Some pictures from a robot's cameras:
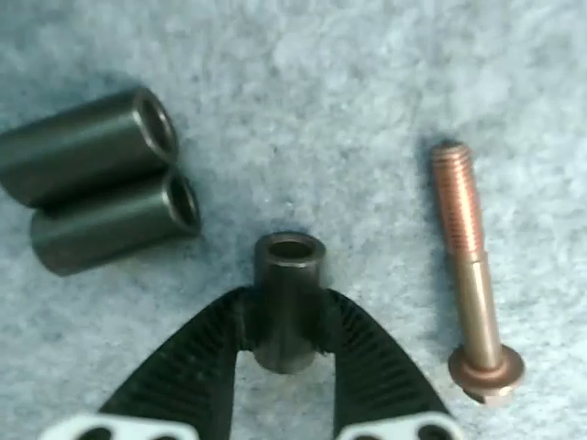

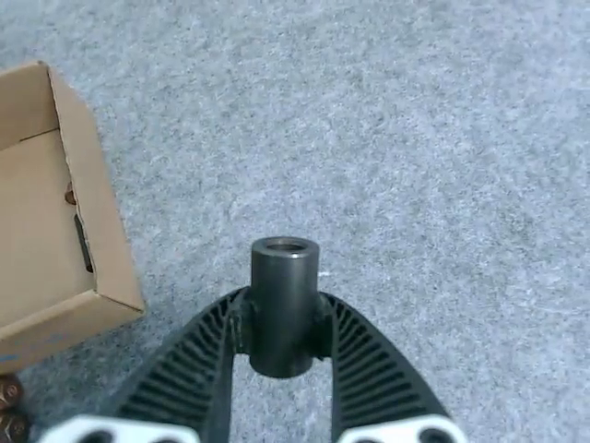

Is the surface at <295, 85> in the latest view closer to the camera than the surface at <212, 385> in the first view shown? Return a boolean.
False

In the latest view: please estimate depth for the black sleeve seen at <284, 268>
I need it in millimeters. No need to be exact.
112

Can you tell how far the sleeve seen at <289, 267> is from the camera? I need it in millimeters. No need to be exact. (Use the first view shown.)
98

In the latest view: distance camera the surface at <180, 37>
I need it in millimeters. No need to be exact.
305

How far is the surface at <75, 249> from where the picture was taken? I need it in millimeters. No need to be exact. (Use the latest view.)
248

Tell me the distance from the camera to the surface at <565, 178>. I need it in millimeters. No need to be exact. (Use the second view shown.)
238

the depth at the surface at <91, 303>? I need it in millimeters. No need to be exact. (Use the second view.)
190

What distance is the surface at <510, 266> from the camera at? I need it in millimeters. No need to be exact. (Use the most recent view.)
224

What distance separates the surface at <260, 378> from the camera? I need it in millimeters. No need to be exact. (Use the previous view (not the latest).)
134

